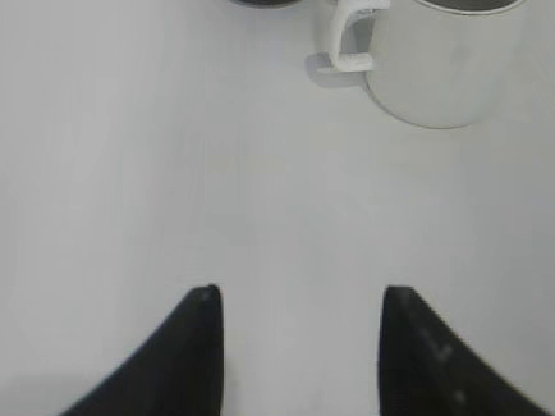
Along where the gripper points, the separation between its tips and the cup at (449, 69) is 26 centimeters.
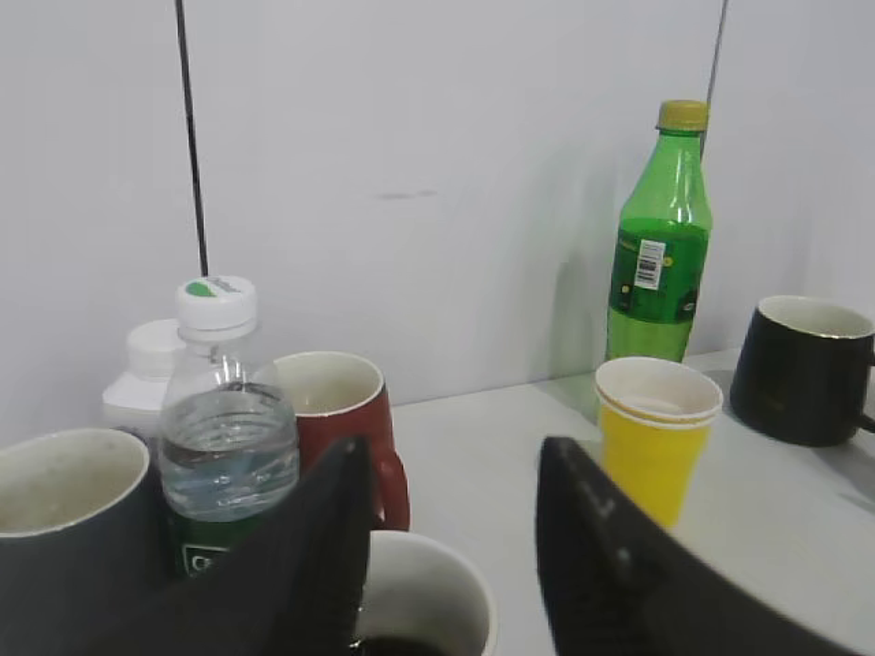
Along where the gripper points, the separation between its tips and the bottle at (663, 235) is 33 centimeters.
